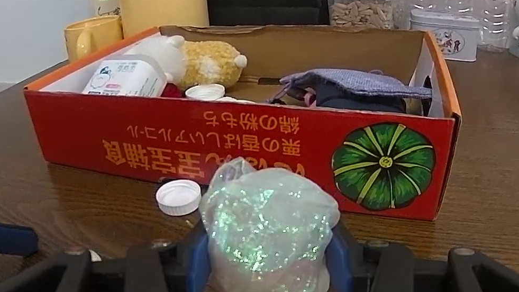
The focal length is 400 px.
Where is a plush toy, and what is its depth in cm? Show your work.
Pixel: (211, 60)
Edges: (210, 40), (211, 83)
Apparent size = sqrt((211 - 210)^2 + (83 - 40)^2) = 43 px
True size: about 4.7 cm
Distance from the camera = focal length * true size / apparent size = 400 * 4.7 / 43 = 43.7 cm
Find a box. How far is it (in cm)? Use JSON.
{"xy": [153, 139], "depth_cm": 25.7}
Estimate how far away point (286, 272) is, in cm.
11.5
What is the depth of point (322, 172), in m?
0.230
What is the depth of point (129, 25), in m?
0.554
